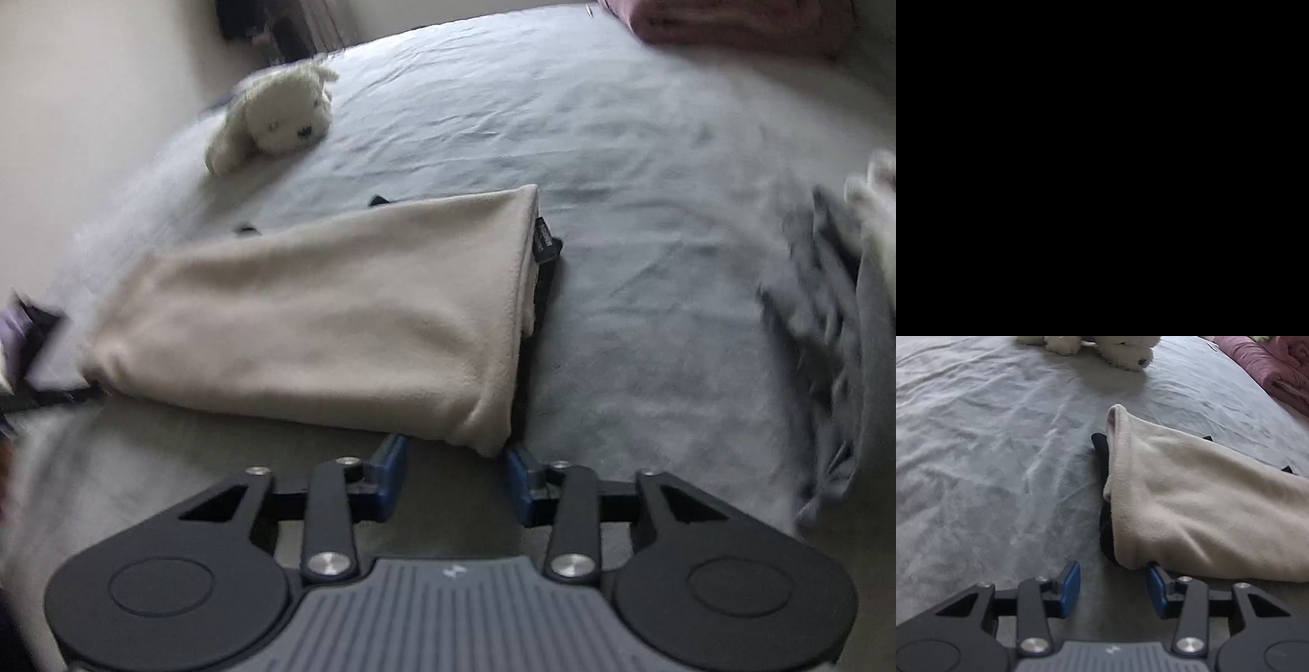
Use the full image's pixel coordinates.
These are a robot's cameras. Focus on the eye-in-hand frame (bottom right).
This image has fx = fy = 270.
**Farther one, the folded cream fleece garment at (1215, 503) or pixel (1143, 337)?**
Pixel (1143, 337).

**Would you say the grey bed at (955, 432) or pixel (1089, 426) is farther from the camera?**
Pixel (1089, 426).

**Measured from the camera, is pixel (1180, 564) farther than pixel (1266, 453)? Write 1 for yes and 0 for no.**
0

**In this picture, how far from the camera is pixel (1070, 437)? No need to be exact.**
Approx. 25 centimeters.

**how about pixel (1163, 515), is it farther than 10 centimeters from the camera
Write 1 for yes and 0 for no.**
1

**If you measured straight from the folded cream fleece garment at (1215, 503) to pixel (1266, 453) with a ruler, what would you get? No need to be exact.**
Approx. 26 centimeters.

